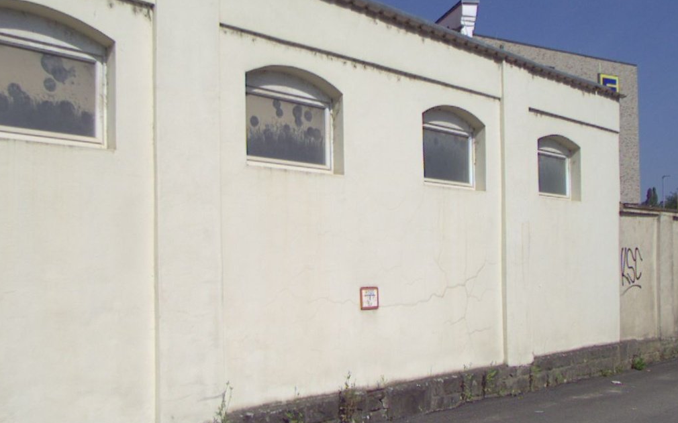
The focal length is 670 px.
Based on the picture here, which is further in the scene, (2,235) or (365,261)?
(365,261)

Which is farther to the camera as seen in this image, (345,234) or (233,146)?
(345,234)

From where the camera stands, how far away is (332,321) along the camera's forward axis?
615cm

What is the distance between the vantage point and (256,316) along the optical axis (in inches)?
218

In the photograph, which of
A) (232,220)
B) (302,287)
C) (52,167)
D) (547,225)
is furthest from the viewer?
(547,225)

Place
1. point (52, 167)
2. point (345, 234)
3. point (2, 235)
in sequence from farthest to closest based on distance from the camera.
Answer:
point (345, 234), point (52, 167), point (2, 235)

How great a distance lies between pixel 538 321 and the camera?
8693 millimetres

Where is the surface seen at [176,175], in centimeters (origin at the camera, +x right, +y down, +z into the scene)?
(-124, -27, 502)

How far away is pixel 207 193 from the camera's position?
5.21 meters

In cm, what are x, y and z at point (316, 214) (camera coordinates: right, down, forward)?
(-21, 2, 612)

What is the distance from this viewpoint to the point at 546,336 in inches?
347

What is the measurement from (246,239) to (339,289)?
45.9 inches

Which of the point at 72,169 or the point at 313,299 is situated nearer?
the point at 72,169

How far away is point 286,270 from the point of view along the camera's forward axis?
5.81m

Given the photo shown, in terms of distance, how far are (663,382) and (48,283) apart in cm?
805

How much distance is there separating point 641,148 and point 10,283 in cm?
6531

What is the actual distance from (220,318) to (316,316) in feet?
3.58

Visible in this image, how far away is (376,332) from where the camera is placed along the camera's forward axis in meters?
6.54

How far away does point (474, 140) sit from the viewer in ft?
27.0

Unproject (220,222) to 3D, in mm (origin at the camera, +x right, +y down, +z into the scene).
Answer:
(-949, 81, 5276)

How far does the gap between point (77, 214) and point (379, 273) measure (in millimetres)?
3152

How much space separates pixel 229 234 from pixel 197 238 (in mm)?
377

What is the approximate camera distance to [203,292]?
5106mm
